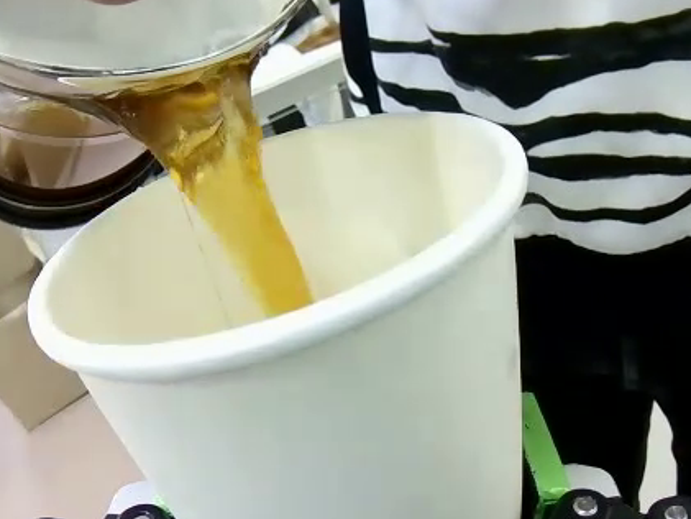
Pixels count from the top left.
Question: Of pixel (25, 327) and pixel (322, 74), is the latter farther from the camera? Reply YES or NO.
Answer: YES

Question: Less than 7 in between the lens and pixel (73, 445)? Reply YES or NO.
Answer: NO

Question: Along the camera's viewing axis, how much farther is pixel (17, 393) than pixel (51, 491)? Use a full sentence.
Answer: From the camera, pixel (17, 393) is more distant than pixel (51, 491) by 2.5 in.

Question: Can you tell how far pixel (30, 449) is from the camera? Use a full sentence.
Answer: The estimated depth of pixel (30, 449) from the camera is 15.7 in.

